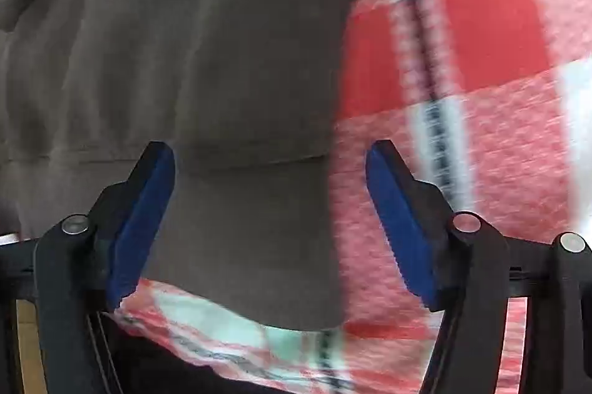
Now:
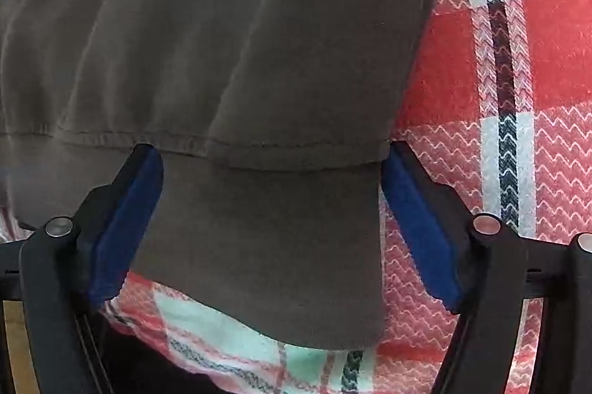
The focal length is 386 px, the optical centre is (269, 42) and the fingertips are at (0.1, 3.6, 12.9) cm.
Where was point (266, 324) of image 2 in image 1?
[244, 308]
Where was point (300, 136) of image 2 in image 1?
[247, 134]
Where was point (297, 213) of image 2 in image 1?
[255, 206]
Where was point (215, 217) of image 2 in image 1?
[187, 216]
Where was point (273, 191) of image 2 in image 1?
[232, 188]
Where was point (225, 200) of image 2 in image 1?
[193, 200]
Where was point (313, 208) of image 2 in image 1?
[269, 200]
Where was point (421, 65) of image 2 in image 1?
[347, 62]
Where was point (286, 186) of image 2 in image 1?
[243, 182]
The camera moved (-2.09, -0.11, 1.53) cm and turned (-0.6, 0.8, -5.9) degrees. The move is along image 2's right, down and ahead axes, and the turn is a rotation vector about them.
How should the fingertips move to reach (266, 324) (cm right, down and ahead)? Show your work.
In image 1: (244, 308)
Lens distortion: too large to triangulate
Depth by eye ~ 11.1 cm
Right of the camera ~ -0.1 cm
Down from the camera ~ 10.1 cm
From the fingertips = (right, down, depth) - fingertips = (-0.1, 10.1, 11.1) - (0.1, 3.6, 12.9) = (-0.2, 6.5, -1.8) cm
Would the fingertips close on that exact spot? no
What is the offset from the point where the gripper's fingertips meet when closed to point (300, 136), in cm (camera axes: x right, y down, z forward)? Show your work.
In image 1: (247, 134)
Lens distortion: small
Without the rotation = (247, 134) rotated by (0.6, -0.8, 5.9) degrees = (233, 127)
Disparity in x = 233 - 300 = -67 px
Pixels from centre = 233 - 269 = -36 px
Depth = (focal length * move right - pixels from centre * move ahead) / disparity = (386 * (-2.09) - (-36) * 1.53) / (-67) = (-806.74 - (-55.08)) / (-67) = -751.66 / (-67) = 11.2 cm
Right of the camera = (x - centre x) * depth / focal length = (300 - 269) * 11.2 / 386 = 0.9 cm
Down from the camera = (y - centre y) * depth / focal length = (136 - 42) * 11.2 / 386 = 2.7 cm
From the fingertips = (right, down, depth) - fingertips = (0.9, 2.7, 11.2) - (0.1, 3.6, 12.9) = (0.8, -0.9, -1.7) cm
Would the fingertips close on that exact spot? maybe
